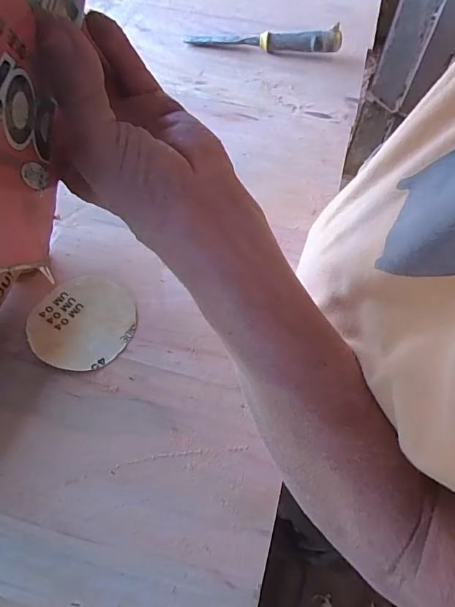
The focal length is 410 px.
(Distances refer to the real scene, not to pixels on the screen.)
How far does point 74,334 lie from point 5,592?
21.9cm

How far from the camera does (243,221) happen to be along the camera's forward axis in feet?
0.776

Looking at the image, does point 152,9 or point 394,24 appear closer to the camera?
point 152,9

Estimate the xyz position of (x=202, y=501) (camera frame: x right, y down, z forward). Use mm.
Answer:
(-21, 168, 347)

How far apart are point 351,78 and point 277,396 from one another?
0.601 m

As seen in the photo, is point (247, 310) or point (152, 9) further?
point (152, 9)

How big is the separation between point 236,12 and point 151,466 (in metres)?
0.767

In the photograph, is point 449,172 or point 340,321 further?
point 340,321

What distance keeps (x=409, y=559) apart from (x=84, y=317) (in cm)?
35.2

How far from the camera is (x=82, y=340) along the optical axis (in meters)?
0.420

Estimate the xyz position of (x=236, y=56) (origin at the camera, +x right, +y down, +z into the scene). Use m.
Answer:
(0.015, -0.403, 0.667)

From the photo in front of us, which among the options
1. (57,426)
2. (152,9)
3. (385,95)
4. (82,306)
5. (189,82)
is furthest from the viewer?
(385,95)

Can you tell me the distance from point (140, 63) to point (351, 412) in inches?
9.75

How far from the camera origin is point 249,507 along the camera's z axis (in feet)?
1.130

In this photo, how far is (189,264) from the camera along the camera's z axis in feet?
0.769

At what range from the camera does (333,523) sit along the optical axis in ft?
0.777

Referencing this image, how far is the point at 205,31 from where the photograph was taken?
2.291ft

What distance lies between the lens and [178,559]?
32.5cm

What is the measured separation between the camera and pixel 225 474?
1.174ft

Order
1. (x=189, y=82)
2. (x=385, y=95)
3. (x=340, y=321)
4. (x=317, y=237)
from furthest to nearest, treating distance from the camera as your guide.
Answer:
(x=385, y=95), (x=189, y=82), (x=317, y=237), (x=340, y=321)

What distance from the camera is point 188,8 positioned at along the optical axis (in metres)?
0.743

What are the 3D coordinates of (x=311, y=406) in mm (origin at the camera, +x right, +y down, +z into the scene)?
(47, 58, 229)

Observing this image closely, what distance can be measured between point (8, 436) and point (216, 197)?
11.88 inches
